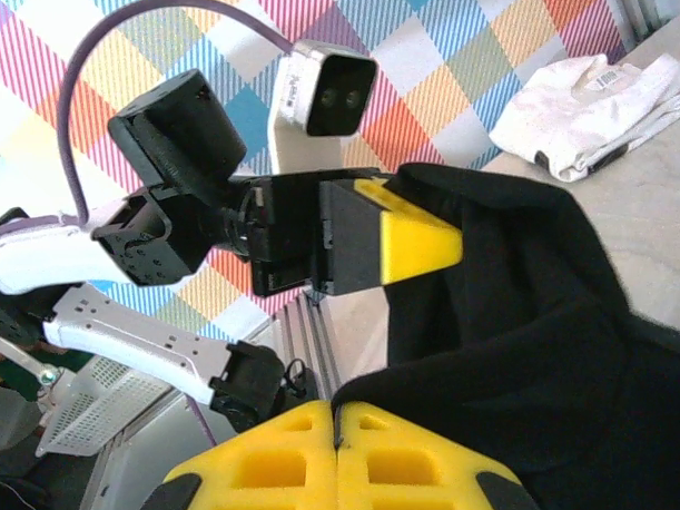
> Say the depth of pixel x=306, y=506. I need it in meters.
0.056 m
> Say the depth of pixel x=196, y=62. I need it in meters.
0.637 m
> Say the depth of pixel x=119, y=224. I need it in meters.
0.329 m
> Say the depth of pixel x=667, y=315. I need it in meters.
0.373 m
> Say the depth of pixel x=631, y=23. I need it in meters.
0.727 m
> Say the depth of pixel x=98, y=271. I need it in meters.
0.352 m
